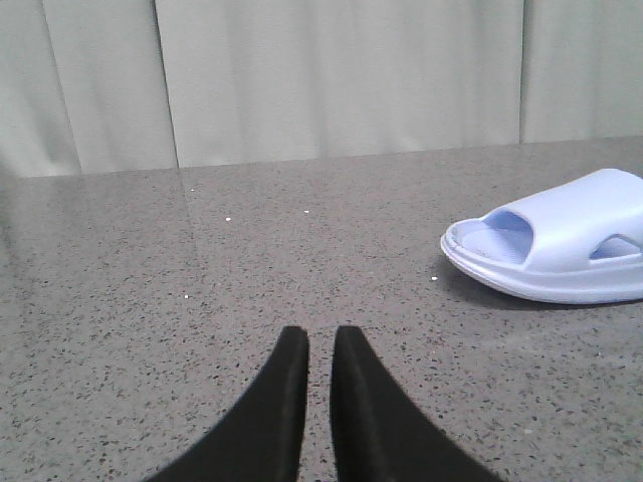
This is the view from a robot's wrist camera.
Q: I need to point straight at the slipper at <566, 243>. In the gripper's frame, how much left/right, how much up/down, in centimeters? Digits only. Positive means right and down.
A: [+14.1, +3.9]
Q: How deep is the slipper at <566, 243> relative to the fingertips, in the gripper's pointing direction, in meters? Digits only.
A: 0.161
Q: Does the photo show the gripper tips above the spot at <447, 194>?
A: no
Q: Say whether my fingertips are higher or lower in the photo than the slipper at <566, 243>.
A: lower
